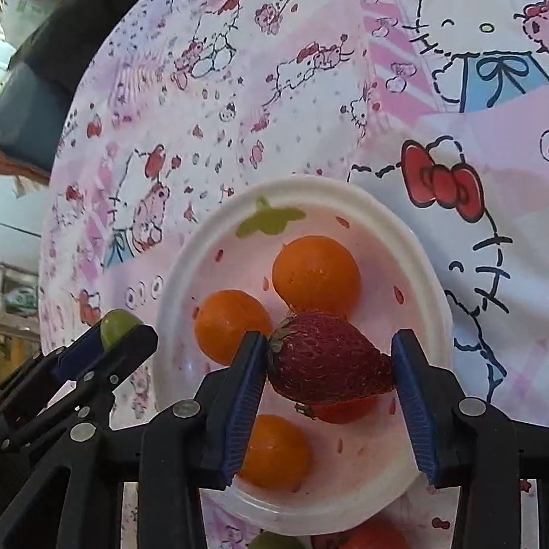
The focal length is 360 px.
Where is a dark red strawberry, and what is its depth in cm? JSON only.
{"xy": [322, 360], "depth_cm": 11.7}
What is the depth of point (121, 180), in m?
0.335
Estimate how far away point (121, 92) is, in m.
0.379
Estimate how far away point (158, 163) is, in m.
0.309
